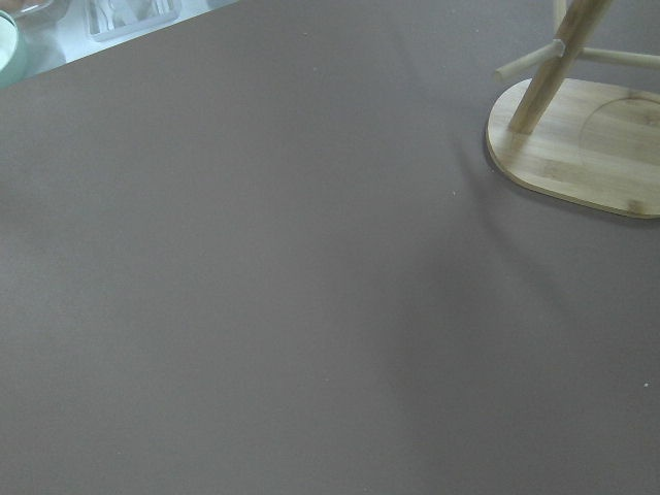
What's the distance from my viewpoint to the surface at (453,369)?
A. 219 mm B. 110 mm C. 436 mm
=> C
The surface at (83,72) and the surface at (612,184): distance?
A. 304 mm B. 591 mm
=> B
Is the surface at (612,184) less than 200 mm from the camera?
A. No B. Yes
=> A
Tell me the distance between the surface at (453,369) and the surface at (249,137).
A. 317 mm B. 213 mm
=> A
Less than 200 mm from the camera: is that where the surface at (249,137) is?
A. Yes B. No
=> B
